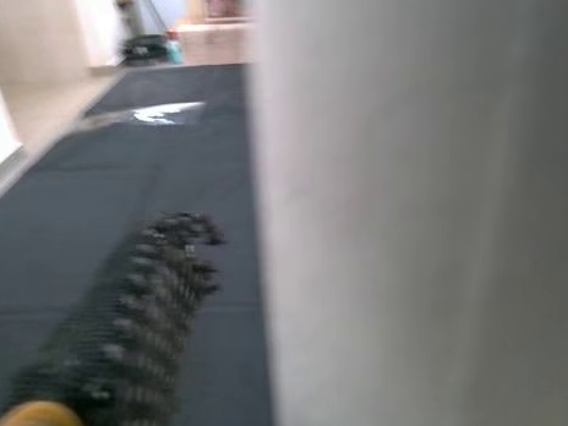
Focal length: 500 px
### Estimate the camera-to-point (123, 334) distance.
Looks like 0.062 m.

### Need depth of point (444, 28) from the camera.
Looks like 0.069 m.

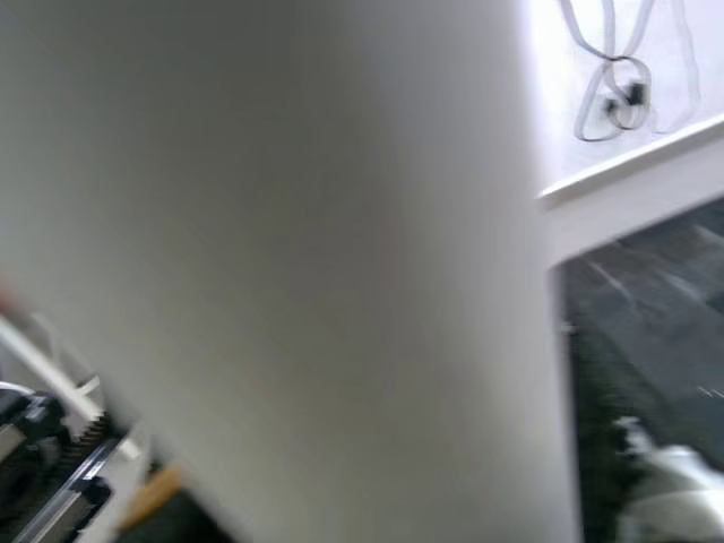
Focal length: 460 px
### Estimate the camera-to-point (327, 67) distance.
Looks like 0.034 m.

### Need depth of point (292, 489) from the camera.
Looks like 0.054 m.

